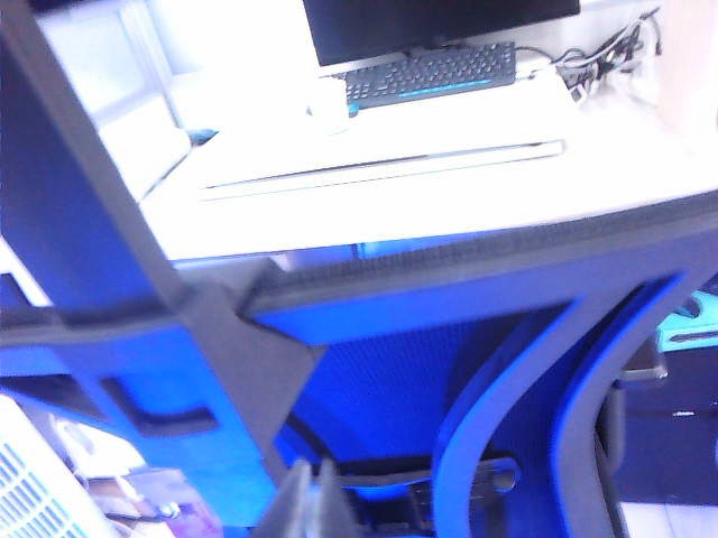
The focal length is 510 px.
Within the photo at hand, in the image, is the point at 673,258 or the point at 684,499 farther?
the point at 684,499

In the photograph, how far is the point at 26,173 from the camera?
0.136 m

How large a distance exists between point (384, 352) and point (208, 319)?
227 millimetres

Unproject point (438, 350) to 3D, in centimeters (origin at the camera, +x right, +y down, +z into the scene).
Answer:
(5.2, 6.0, 36.6)

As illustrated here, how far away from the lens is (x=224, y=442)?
7.41 inches

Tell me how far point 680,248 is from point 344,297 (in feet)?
0.393

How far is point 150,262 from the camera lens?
0.153m

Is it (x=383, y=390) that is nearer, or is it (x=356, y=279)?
(x=356, y=279)

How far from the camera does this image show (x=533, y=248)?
179mm

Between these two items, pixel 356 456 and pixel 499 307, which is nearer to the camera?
pixel 499 307

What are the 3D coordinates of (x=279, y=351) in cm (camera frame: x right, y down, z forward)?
(-3.3, 3.2, 19.5)

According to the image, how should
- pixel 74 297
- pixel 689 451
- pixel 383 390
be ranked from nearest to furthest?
pixel 74 297 < pixel 383 390 < pixel 689 451

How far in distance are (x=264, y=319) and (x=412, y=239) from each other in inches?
21.02

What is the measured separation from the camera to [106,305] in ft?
0.532

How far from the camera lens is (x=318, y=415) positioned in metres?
0.448

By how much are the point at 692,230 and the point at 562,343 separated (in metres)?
0.093

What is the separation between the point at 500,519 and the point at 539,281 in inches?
18.89

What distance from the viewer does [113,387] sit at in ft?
0.593

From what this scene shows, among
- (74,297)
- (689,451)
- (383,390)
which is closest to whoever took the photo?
(74,297)

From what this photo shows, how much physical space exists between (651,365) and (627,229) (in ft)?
1.541

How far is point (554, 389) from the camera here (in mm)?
399

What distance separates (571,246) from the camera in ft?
0.585

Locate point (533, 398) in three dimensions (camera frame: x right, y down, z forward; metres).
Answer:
(0.138, 0.108, 0.419)
